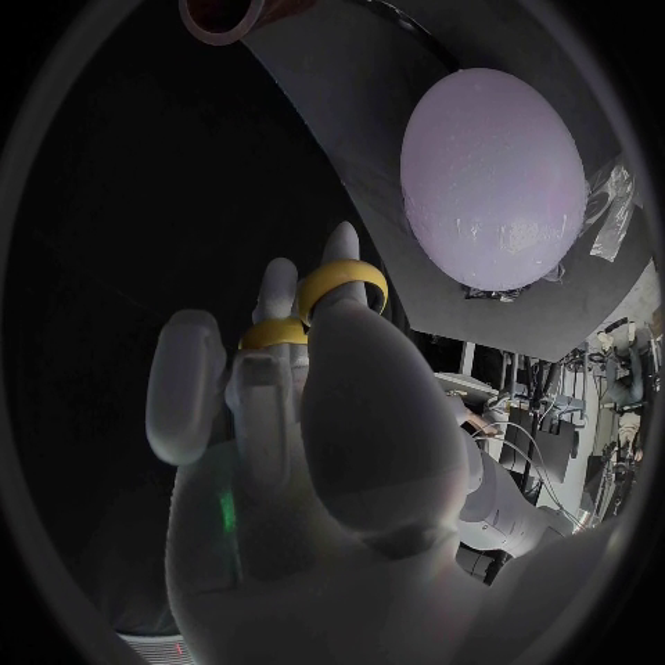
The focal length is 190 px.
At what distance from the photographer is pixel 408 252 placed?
36.4cm

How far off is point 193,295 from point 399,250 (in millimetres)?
496

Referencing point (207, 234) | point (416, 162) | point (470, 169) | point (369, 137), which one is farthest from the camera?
point (207, 234)

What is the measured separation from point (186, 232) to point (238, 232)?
13.7 cm

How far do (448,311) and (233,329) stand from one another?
2.049 ft

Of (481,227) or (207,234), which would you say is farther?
(207,234)

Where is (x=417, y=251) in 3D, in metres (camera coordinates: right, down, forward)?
(0.188, -0.134, 0.347)

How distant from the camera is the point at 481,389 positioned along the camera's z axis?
115.2 cm

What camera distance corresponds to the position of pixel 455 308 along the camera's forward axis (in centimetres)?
45.3

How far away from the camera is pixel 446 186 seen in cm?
9.3

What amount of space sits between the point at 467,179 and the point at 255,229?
0.498 metres

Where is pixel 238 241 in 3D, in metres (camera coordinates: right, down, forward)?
(-0.234, -0.192, 0.439)

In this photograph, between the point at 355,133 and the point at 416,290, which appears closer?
the point at 355,133

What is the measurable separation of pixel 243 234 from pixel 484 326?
2.395 feet

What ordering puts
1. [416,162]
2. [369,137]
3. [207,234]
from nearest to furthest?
1. [416,162]
2. [369,137]
3. [207,234]

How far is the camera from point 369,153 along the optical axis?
0.201 meters

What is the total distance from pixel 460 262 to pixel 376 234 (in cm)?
26.1

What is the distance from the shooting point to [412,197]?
125 mm

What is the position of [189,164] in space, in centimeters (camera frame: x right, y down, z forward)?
(-32.1, -31.3, 29.3)

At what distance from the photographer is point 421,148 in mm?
98

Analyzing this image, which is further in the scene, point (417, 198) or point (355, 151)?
point (355, 151)

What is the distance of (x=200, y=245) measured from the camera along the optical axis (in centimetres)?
37.3

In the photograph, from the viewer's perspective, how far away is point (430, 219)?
119mm
